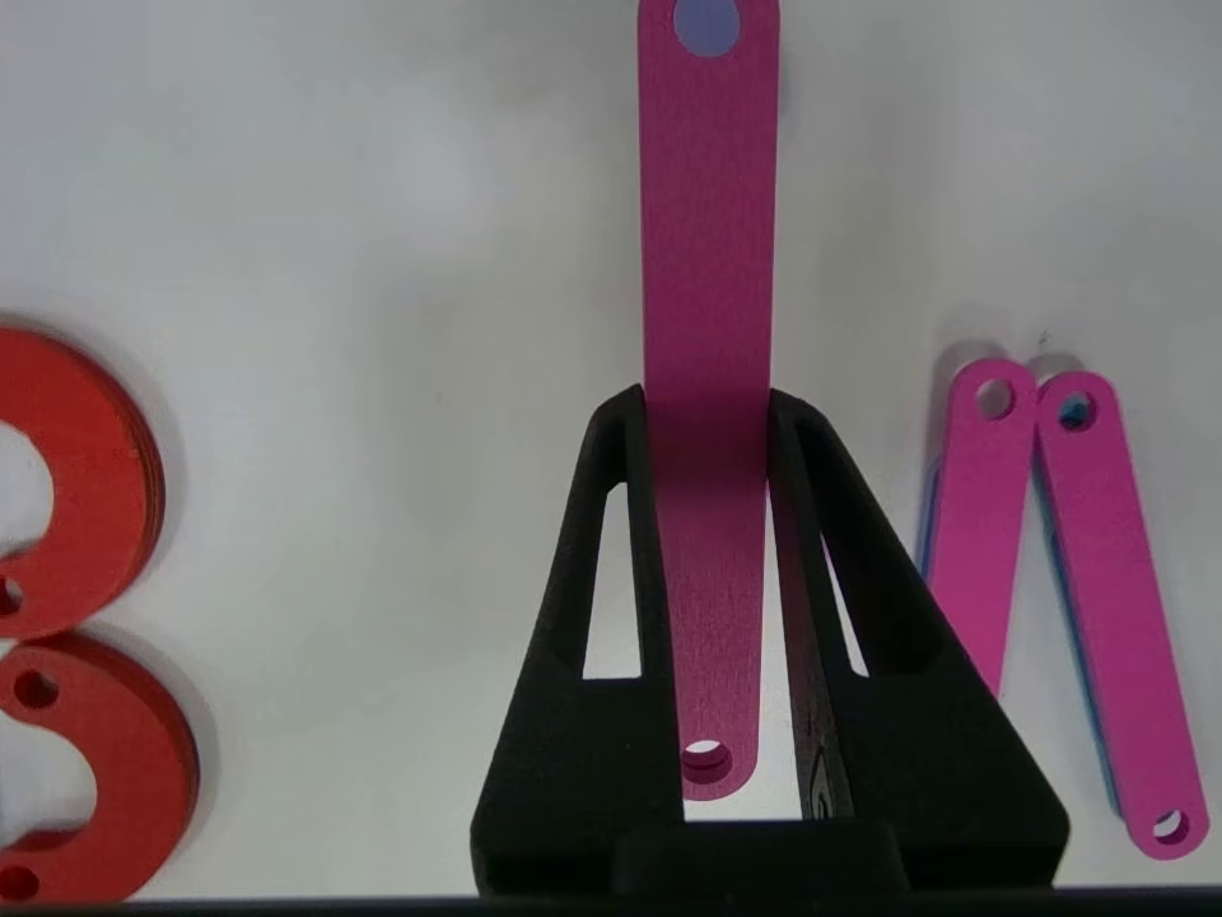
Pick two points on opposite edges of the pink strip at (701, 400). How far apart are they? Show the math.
Actual size ≈ 1.8 cm
Edges: (644, 400), (768, 400)
Apparent size = 768 − 644 = 124 px
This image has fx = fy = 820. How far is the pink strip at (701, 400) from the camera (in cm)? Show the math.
Depth = focal length × actual size ÷ apparent size = 820 × 1.8 ÷ 124 = 11.9 cm
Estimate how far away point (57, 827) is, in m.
0.200
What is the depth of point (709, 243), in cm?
11.3
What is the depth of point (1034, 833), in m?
0.066
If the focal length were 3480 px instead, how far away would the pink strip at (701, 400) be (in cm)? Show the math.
Depth = focal length × actual size ÷ apparent size = 3480 × 1.8 ÷ 124 = 50.5 cm
